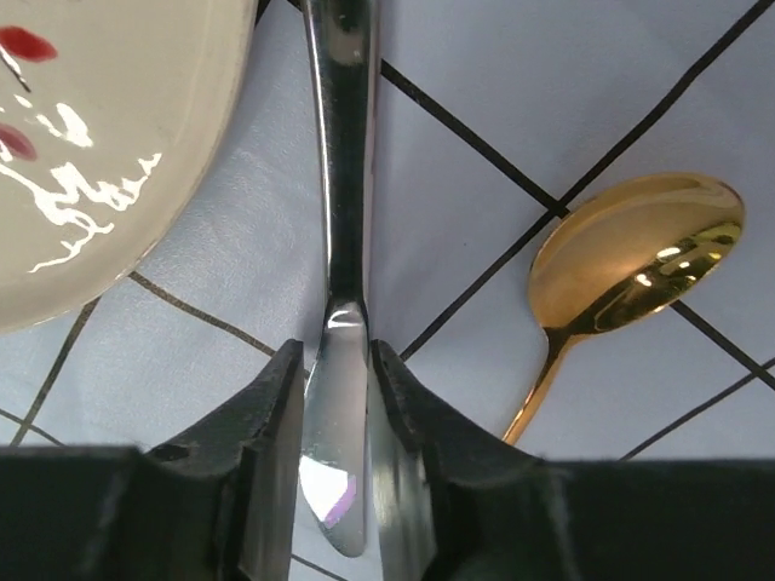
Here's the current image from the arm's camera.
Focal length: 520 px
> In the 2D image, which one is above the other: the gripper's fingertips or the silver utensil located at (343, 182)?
The silver utensil located at (343, 182)
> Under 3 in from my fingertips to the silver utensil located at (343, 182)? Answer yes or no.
Yes
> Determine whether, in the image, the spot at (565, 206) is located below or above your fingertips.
Above
